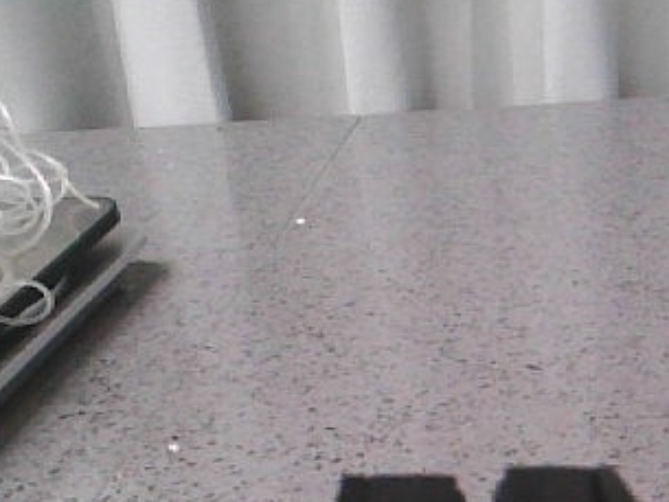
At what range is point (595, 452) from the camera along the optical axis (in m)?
0.31

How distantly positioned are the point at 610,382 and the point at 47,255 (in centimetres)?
21.1

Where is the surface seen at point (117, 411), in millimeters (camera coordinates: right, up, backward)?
(-72, -54, -372)

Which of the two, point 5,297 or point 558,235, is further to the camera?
point 558,235

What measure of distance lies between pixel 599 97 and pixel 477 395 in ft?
1.30

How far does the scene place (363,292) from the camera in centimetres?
43.9

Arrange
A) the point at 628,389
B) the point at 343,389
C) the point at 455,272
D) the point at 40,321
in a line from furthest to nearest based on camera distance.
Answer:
the point at 455,272 > the point at 40,321 > the point at 343,389 > the point at 628,389

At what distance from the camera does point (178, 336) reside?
16.63 inches

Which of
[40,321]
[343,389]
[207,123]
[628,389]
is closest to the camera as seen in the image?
[628,389]

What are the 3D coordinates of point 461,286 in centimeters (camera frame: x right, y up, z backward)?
(5.1, -1.4, -43.4)

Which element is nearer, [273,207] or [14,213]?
[14,213]

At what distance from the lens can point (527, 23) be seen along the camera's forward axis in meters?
0.70

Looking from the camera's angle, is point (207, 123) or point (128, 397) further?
point (207, 123)

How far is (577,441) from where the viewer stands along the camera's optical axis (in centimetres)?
31.9

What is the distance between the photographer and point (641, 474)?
0.981 feet

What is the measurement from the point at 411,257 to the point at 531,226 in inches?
2.41

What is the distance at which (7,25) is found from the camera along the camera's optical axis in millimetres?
756

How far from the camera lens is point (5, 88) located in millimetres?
772

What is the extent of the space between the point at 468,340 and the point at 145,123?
430mm

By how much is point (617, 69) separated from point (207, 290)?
1.194 ft

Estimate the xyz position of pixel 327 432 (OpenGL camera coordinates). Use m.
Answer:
(-0.002, -0.057, -0.342)

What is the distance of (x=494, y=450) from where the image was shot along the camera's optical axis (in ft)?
1.05

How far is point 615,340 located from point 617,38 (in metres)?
0.37
